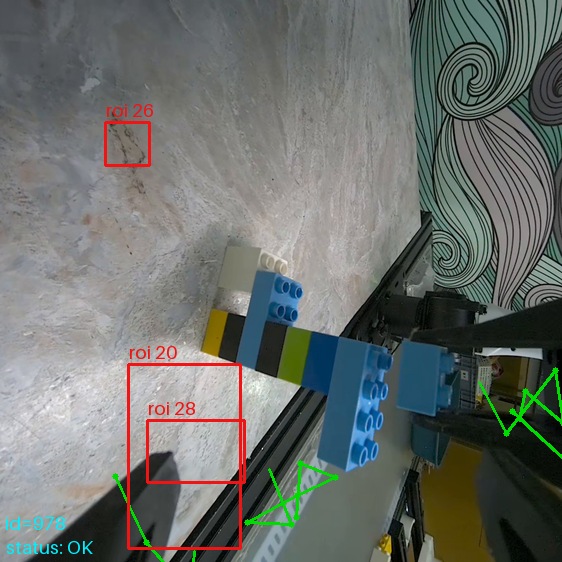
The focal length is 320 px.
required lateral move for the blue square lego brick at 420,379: right
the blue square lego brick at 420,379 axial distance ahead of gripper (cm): 5.9
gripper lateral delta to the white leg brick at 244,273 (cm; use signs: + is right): -6.2
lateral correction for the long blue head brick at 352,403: right
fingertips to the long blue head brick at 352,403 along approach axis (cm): 6.2
